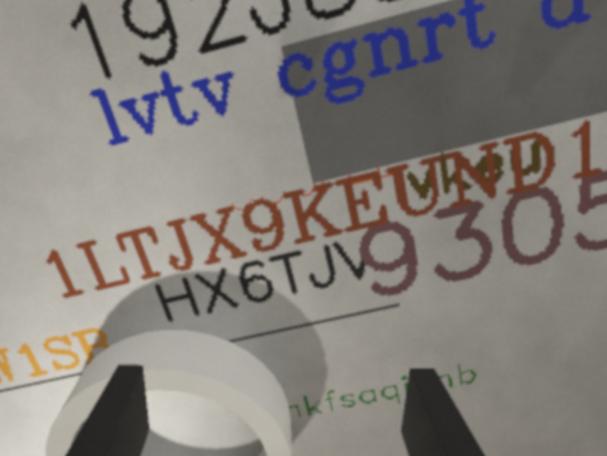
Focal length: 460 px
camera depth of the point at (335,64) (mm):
147
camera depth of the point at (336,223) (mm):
167
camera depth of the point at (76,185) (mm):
156
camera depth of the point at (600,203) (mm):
170
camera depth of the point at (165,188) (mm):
158
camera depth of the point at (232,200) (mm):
161
